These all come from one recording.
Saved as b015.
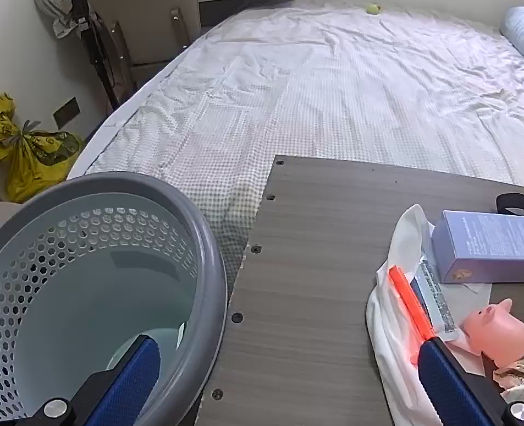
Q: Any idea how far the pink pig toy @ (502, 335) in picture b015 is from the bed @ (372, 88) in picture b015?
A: 58.9 centimeters
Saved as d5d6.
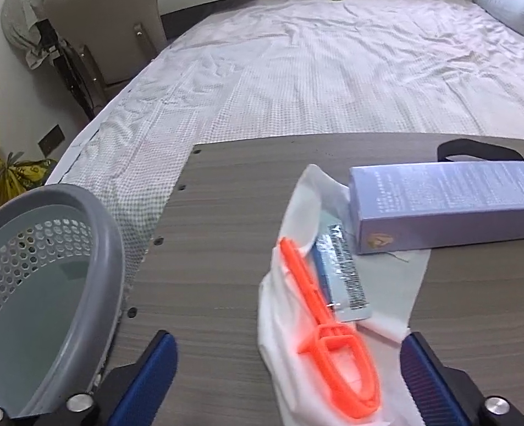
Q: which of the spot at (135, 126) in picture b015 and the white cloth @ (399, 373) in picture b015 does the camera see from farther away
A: the spot at (135, 126) in picture b015
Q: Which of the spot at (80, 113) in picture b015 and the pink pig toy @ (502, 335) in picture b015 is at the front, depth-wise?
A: the pink pig toy @ (502, 335) in picture b015
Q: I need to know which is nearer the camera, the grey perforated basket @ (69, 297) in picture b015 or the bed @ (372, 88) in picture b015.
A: the grey perforated basket
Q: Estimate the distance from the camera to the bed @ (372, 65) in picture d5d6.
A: 60.1 centimeters
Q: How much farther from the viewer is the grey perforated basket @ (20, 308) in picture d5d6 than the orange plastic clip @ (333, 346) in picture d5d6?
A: 18.4 centimeters
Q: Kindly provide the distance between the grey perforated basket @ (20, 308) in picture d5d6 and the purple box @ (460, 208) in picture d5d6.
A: 45.2 centimeters
